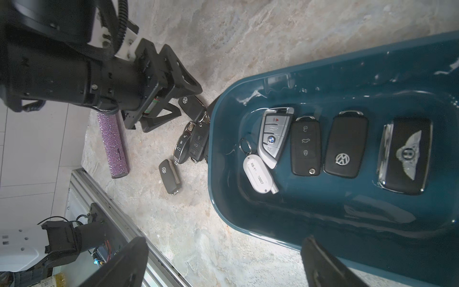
- width across the silver fob at pixel 278,117: 3.6 cm
- distance from camera to the car key at pixel 305,129: 19.7 cm
- distance between the silver fob at pixel 278,117 and the car key at pixel 305,129: 3.7 cm
- the car key at pixel 305,129 longest visible dimension: 6.9 cm
